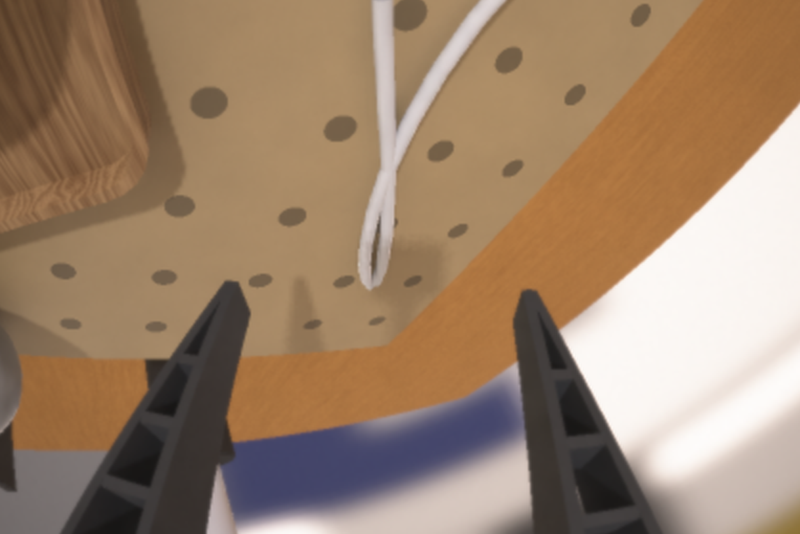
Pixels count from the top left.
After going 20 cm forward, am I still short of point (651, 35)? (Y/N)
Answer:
N
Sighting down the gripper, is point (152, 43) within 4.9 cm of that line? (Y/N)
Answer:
N
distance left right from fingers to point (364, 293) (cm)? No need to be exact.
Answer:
left: 2 cm
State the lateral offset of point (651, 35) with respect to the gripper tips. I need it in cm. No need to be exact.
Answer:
right: 12 cm
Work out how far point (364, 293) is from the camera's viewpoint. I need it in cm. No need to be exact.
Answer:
roughly 26 cm
